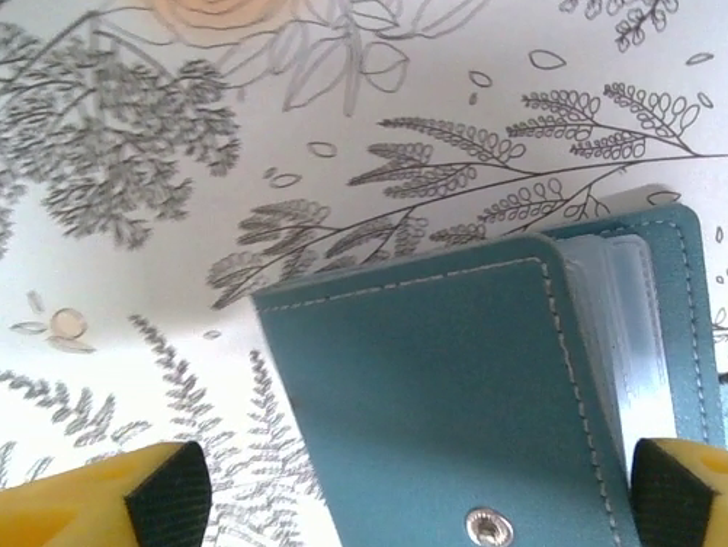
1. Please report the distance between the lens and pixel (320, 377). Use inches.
about 4.4 inches
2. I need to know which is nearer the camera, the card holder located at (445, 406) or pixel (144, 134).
the card holder located at (445, 406)
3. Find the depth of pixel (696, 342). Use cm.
about 11.5 centimetres
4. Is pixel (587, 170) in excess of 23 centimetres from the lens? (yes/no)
no
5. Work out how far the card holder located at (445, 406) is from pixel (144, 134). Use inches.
about 3.2 inches
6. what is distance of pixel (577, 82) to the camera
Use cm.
about 10.7 centimetres
